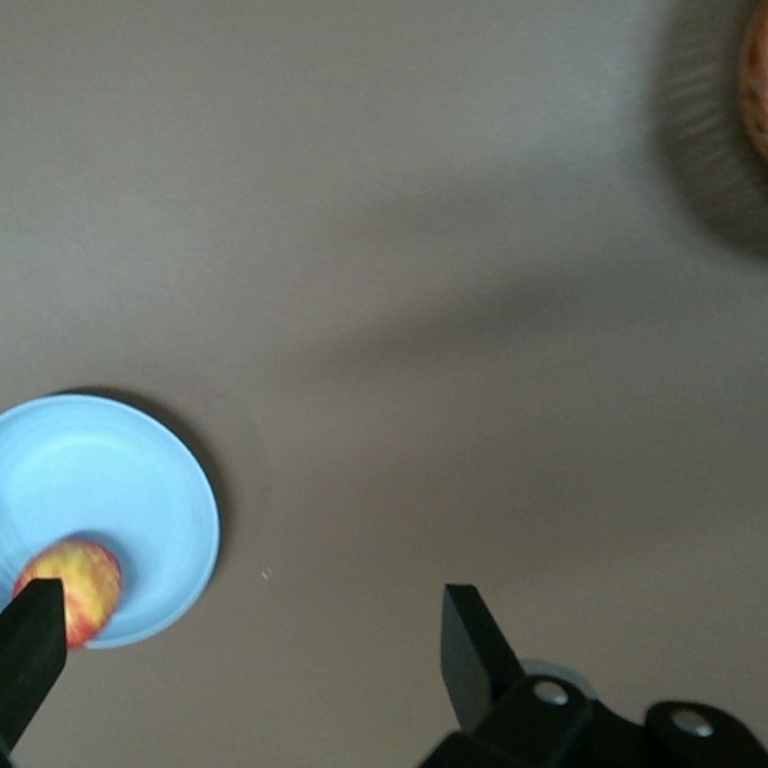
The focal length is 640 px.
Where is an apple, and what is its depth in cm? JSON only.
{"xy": [86, 568], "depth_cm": 45.1}
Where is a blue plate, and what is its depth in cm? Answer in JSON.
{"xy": [65, 466], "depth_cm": 48.0}
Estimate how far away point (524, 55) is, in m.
0.428
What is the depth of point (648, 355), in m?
0.474
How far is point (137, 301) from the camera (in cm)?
45.9
